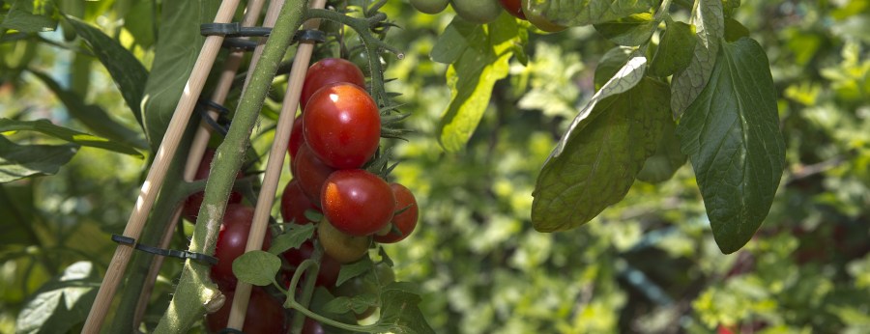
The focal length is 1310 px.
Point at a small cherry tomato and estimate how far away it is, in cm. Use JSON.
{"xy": [357, 202], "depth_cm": 50.8}
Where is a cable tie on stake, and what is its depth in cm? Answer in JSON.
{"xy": [164, 251], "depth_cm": 52.9}
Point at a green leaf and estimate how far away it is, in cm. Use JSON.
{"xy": [735, 143], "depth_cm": 50.8}
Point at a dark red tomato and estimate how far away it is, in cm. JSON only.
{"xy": [342, 125], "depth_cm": 50.8}
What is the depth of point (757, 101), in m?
0.520
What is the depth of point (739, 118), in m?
0.511
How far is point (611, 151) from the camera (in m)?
0.518
